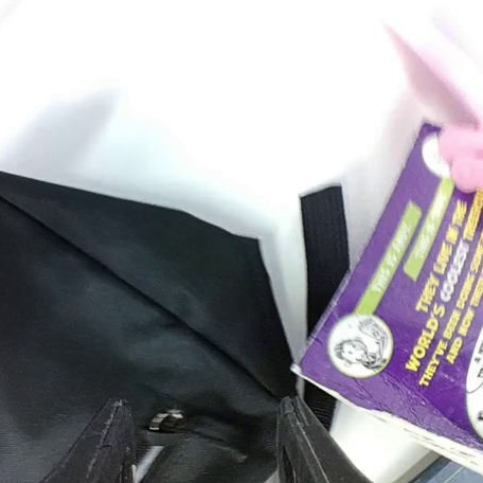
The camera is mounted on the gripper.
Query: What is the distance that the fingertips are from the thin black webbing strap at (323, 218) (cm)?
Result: 12
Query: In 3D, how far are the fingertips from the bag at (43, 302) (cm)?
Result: 12
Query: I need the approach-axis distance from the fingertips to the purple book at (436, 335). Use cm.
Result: 2
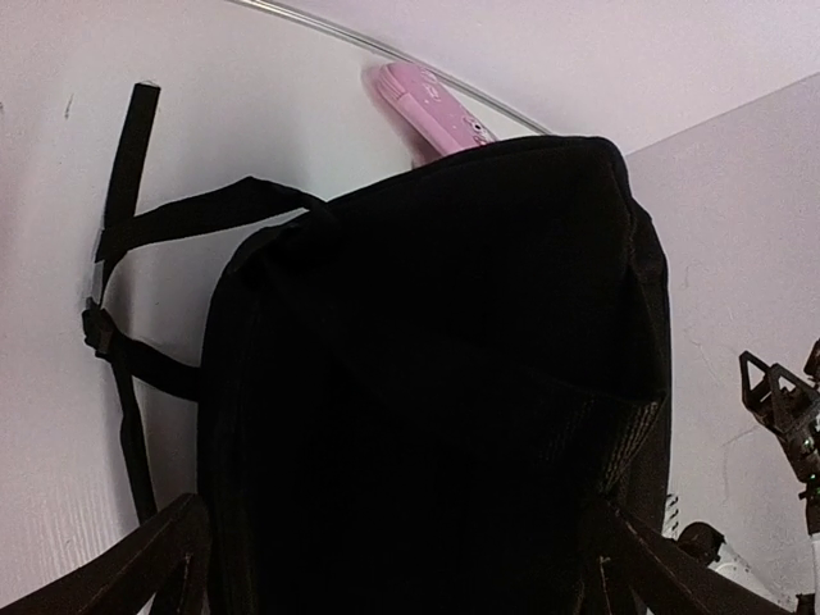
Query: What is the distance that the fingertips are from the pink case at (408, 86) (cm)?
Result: 45
